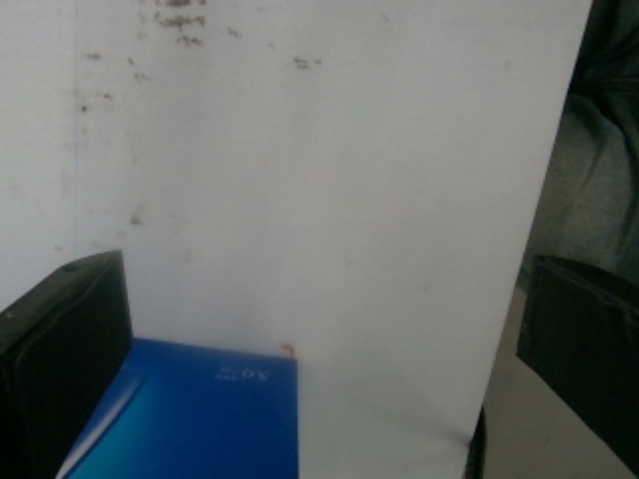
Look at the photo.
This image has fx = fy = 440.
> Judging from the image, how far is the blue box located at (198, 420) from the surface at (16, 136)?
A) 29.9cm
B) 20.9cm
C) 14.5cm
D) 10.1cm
B
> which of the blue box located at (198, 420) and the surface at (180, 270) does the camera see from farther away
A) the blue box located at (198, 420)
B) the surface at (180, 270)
B
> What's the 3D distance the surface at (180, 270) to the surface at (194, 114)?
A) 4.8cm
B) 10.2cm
B
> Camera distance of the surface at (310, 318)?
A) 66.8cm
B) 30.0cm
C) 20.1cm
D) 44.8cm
B
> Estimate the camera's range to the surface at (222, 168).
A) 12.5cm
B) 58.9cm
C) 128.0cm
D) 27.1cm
D
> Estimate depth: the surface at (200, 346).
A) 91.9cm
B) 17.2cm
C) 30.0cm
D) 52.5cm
C
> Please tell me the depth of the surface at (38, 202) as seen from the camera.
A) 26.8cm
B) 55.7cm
A
